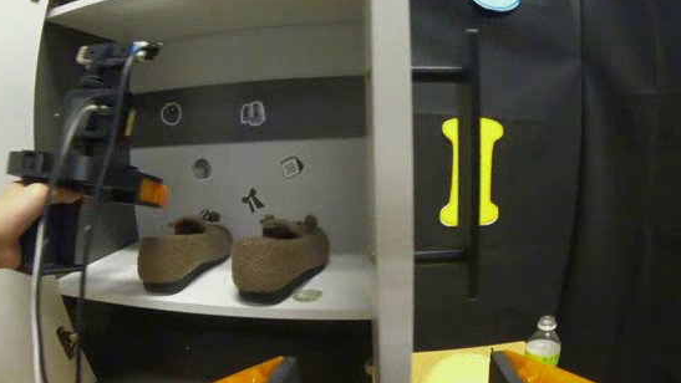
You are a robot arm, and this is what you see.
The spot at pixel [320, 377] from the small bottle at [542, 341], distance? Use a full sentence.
The estimated distance from the small bottle at [542, 341] to the spot at pixel [320, 377] is 39.5 cm.
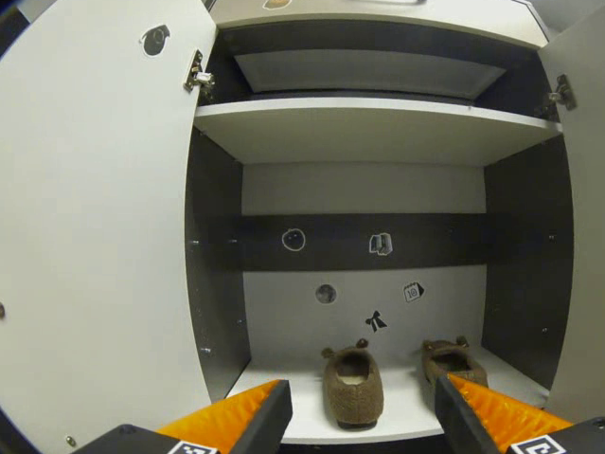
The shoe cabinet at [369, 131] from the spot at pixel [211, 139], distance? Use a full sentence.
The estimated distance from the spot at pixel [211, 139] to the shoe cabinet at [369, 131] is 23.2 cm.
